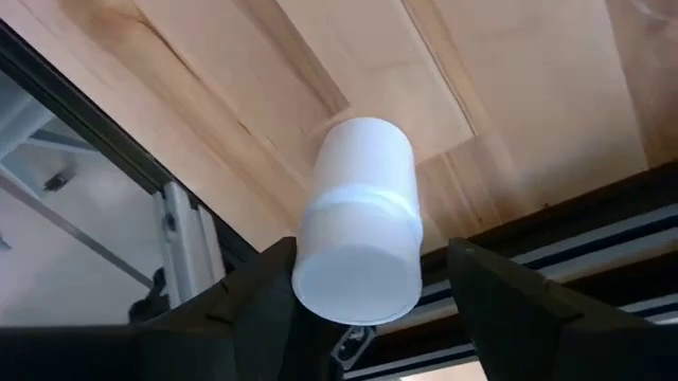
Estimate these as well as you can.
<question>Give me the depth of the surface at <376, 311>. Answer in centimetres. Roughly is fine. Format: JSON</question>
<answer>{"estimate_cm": 11}</answer>
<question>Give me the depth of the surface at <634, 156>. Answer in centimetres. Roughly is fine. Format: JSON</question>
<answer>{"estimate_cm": 14}</answer>
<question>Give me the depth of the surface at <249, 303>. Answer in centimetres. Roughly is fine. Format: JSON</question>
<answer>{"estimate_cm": 7}</answer>
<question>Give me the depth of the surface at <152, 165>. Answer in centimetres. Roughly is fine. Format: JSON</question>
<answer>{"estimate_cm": 17}</answer>
